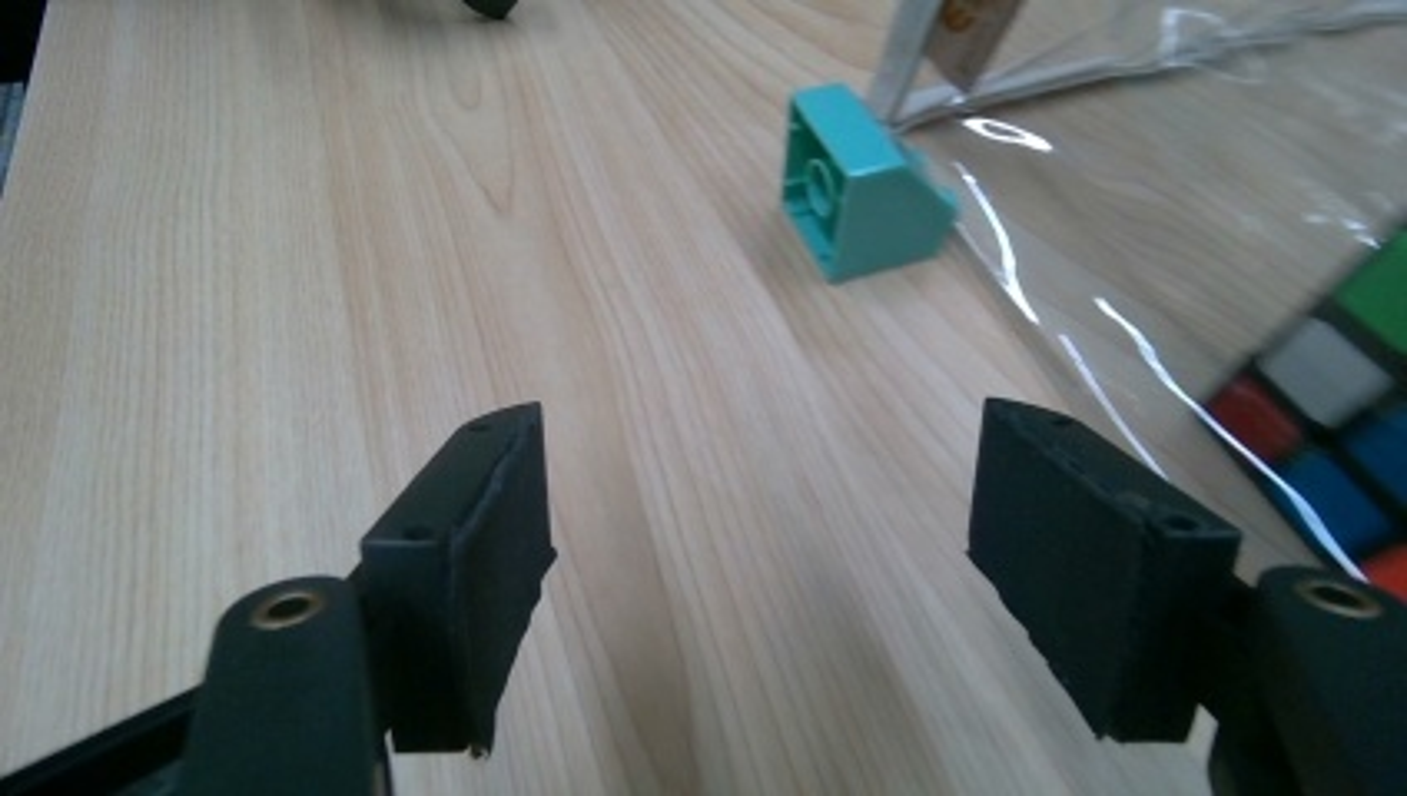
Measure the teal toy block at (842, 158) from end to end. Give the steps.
Real size: about 4.6 cm
Edges: (801, 90), (905, 263)
Size in the image = sqrt((905 - 801)^2 + (263 - 90)^2) = 202 px
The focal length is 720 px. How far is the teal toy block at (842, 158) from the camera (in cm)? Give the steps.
Depth = focal length * real size / size in the image = 720 * 4.6 / 202 = 16.4 cm
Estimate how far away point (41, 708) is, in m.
0.120
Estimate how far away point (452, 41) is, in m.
0.233
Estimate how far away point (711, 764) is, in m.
0.114
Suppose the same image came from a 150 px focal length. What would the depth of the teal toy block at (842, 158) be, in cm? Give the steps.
Depth = focal length * real size / size in the image = 150 * 4.6 / 202 = 3.4 cm
